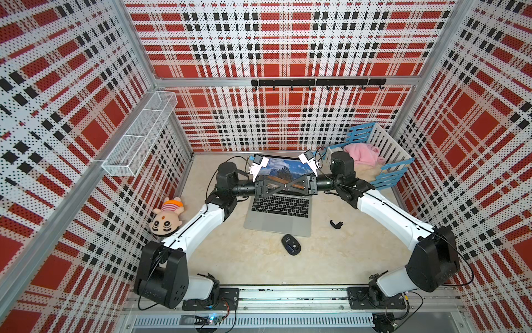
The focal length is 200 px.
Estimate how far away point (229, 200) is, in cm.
62.7
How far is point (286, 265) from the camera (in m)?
0.83
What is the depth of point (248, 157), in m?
0.68
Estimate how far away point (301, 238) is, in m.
0.90
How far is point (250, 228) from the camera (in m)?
0.94
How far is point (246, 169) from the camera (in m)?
0.69
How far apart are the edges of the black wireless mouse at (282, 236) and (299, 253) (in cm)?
9.6
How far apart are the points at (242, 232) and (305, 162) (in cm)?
46.7
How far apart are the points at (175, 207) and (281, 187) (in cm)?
55.3
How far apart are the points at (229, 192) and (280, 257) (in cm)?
40.8
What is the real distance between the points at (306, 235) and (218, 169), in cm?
51.7
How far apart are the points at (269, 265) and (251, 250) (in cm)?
9.9
